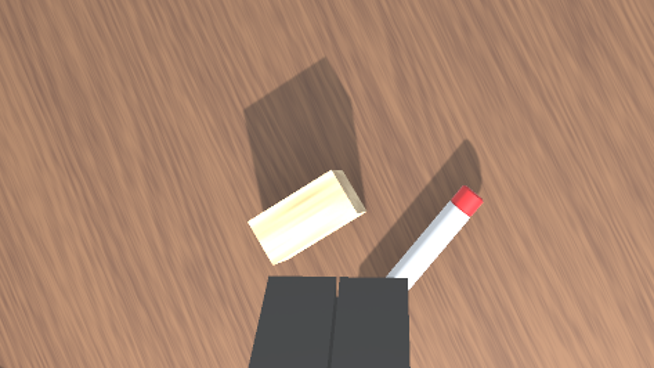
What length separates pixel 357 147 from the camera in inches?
18.79

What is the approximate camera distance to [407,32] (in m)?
0.47

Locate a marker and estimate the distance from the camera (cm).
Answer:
(437, 235), 45.2 cm

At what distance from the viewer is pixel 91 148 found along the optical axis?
51.5cm

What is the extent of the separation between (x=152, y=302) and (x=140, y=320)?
15 mm

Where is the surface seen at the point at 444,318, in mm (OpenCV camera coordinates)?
(70, 81, 467)

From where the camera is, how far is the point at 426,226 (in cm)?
46.9

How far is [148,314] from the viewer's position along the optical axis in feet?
1.66

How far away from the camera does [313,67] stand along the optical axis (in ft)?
1.58

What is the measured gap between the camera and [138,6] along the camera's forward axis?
1.664ft

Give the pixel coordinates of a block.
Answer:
[307,216]

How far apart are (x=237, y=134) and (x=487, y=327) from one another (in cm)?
19.3

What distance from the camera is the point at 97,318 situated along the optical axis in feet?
1.69

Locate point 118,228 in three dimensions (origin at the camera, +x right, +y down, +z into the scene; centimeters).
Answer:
(-13.4, 2.9, 51.1)
